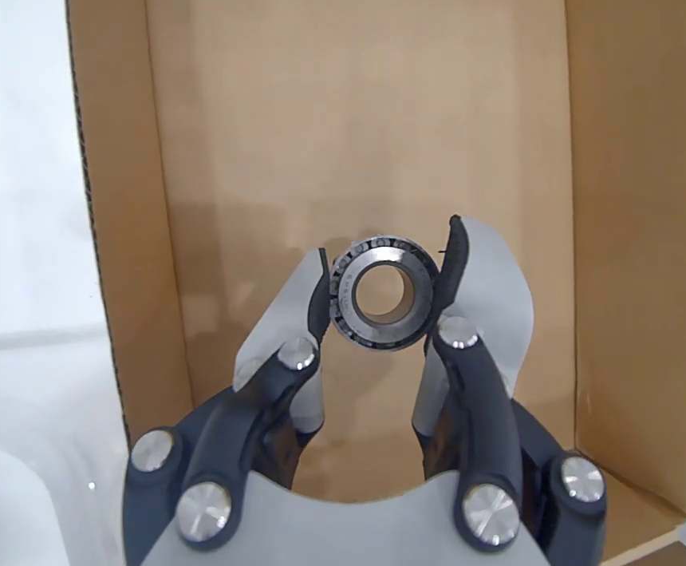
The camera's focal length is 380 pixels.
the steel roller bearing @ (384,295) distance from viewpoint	7.0 inches.
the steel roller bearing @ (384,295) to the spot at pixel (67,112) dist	6.1 inches.
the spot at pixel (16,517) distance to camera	7.1 inches.
